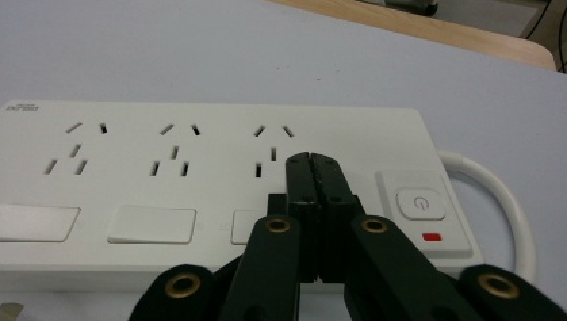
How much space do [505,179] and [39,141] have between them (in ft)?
0.759

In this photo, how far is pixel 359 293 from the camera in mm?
70

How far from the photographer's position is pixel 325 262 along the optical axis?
78mm

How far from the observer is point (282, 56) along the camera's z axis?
225mm

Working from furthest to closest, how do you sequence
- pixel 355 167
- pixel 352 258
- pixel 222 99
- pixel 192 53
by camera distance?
pixel 192 53
pixel 222 99
pixel 355 167
pixel 352 258

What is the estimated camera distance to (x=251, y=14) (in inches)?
10.51

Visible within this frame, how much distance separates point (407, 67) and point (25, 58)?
0.282 metres

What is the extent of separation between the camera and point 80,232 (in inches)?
4.12

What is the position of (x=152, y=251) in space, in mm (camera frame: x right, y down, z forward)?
(-45, 31, 101)

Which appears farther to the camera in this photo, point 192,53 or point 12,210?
point 192,53

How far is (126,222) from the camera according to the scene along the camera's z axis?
4.22 inches

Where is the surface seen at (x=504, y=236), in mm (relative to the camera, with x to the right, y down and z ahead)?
(103, 35, 136)

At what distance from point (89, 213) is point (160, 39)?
0.172 meters

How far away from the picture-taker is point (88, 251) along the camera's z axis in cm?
10.1

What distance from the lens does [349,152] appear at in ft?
0.435

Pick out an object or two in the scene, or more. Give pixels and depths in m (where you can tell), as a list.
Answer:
- white cable (502, 194)
- power strip (206, 180): 0.121 m
- round power button (421, 202): 0.115 m

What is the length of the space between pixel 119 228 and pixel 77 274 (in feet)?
0.063

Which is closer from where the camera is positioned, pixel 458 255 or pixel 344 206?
pixel 344 206
